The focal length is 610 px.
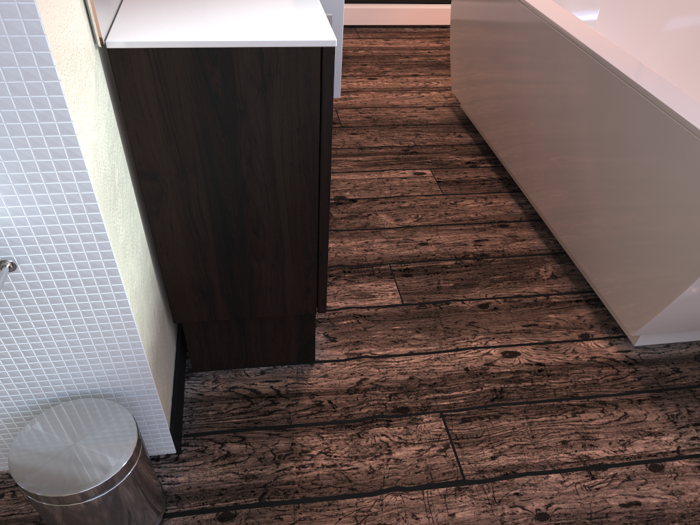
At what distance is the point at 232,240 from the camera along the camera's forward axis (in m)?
1.27

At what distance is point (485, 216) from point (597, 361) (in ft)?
2.45

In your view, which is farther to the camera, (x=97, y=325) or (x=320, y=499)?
(x=320, y=499)

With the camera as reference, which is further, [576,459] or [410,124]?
[410,124]

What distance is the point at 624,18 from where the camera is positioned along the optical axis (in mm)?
2629

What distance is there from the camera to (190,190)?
1.17m

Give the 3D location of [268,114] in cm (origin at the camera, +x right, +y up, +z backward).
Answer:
(-15, 31, -108)

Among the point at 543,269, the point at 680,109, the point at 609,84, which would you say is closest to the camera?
the point at 680,109

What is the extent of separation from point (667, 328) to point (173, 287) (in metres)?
1.26

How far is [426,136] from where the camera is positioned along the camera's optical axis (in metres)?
2.74

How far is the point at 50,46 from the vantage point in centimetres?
73

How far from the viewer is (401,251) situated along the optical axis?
204 cm

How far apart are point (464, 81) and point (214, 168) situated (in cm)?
187

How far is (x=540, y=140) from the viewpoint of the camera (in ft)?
6.61

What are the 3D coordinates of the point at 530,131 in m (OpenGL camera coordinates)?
(0.62, 0.53, -2.08)

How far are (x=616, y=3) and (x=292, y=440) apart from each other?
2424 millimetres

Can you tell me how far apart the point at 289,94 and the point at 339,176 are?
4.45 ft

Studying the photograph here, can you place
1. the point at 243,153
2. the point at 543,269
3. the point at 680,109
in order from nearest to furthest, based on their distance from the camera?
the point at 243,153 < the point at 680,109 < the point at 543,269

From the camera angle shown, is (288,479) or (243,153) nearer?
(243,153)

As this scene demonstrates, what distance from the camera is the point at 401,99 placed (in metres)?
3.05

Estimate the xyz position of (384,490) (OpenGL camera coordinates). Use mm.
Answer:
(78, -459, -1366)

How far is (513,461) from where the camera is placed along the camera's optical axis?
1.44 meters

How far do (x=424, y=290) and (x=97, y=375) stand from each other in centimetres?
104
